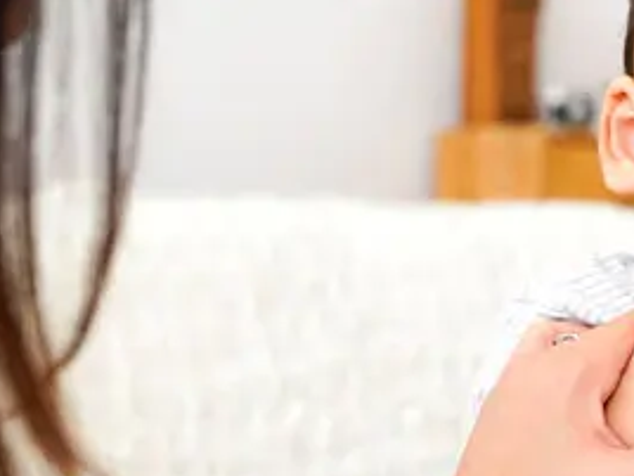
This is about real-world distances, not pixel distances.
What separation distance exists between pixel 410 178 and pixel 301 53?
0.39m

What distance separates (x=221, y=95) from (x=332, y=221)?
1.65m

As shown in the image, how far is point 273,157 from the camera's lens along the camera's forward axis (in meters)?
3.59

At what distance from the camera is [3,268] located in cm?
65

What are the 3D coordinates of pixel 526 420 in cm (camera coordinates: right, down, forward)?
(10, 9, 90)

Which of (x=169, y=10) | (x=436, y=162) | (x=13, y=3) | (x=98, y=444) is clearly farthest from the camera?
(x=436, y=162)

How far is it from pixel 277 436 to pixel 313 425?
0.04m

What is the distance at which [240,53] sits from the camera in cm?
351

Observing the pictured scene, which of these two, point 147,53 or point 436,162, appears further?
point 436,162

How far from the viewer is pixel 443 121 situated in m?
3.86

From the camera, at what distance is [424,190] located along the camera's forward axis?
3851mm

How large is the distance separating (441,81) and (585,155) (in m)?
0.48

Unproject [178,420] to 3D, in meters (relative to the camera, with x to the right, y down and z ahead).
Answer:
(-0.11, 0.15, 1.56)

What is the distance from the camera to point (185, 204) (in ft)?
6.29

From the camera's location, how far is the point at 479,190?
3.69m

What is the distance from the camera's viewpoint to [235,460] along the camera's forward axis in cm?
156

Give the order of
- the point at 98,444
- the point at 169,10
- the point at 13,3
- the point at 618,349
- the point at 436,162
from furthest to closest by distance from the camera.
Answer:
1. the point at 436,162
2. the point at 169,10
3. the point at 98,444
4. the point at 618,349
5. the point at 13,3

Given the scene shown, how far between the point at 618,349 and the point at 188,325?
793 mm

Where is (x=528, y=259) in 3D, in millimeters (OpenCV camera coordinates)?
(209, 21, 1845)

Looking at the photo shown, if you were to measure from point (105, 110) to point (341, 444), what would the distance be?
960 millimetres

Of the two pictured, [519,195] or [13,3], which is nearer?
[13,3]

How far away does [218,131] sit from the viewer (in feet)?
11.5

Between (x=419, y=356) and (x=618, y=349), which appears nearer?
(x=618, y=349)
